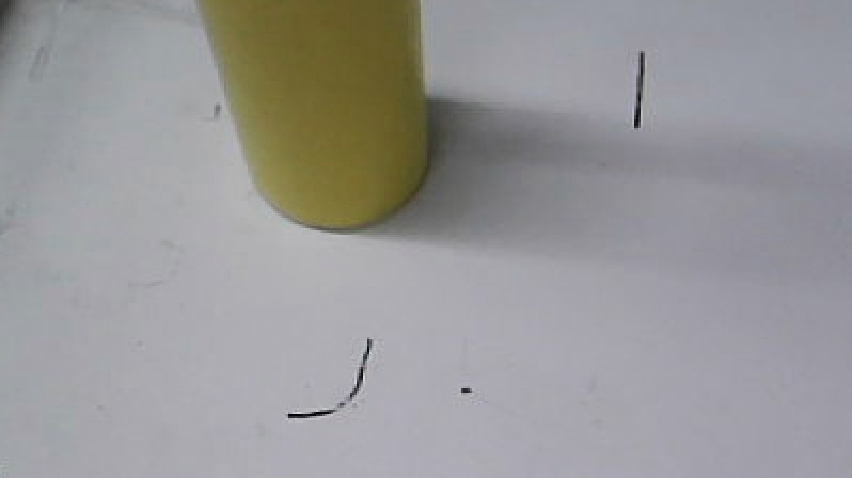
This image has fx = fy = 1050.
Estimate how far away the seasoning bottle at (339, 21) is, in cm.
28.9
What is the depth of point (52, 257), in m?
0.351
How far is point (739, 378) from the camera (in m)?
0.355
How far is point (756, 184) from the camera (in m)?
0.395
